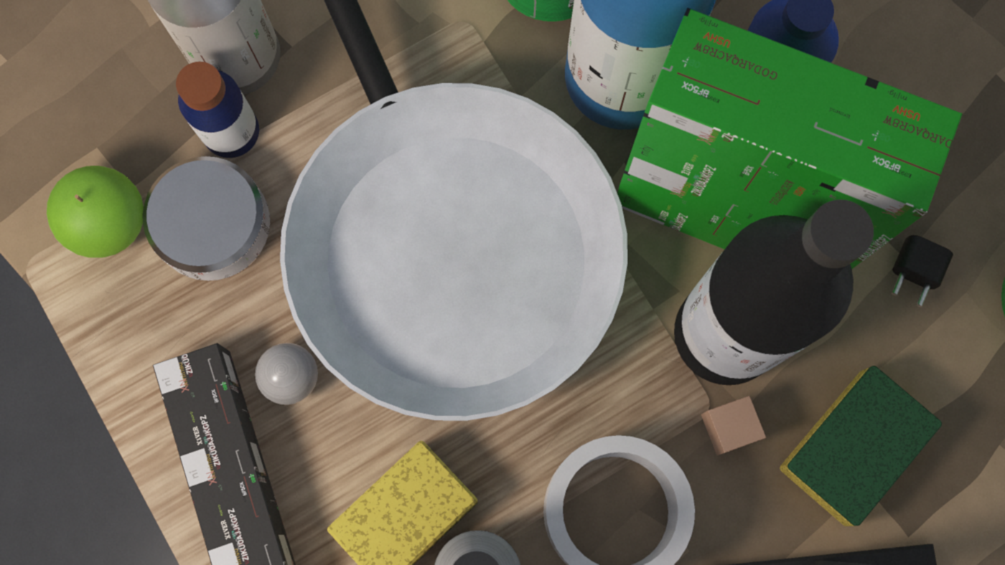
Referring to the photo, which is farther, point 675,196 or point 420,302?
point 420,302

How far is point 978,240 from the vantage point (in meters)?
0.887

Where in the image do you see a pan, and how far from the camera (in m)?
[450,244], 0.881 m

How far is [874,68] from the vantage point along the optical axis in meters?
0.914

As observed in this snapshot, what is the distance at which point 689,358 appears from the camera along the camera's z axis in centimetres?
84.5

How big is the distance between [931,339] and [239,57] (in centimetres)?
53.1

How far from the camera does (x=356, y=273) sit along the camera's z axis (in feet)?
2.875

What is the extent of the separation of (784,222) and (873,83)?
9.5 cm

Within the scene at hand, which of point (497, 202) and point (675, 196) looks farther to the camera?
point (497, 202)

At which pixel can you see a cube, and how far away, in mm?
(733, 425), 828 mm

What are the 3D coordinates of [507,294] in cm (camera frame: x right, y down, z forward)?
(0.3, 0.9, 87.3)

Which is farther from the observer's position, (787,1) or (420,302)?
(420,302)

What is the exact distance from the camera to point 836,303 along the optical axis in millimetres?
663

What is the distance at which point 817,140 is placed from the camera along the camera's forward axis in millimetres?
676

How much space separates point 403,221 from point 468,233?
0.048 metres

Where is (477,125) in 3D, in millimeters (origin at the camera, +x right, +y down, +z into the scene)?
(-19, -115, 887)

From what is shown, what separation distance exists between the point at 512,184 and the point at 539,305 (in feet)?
0.302

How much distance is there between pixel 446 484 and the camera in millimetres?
815

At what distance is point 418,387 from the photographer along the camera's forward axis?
0.853 meters
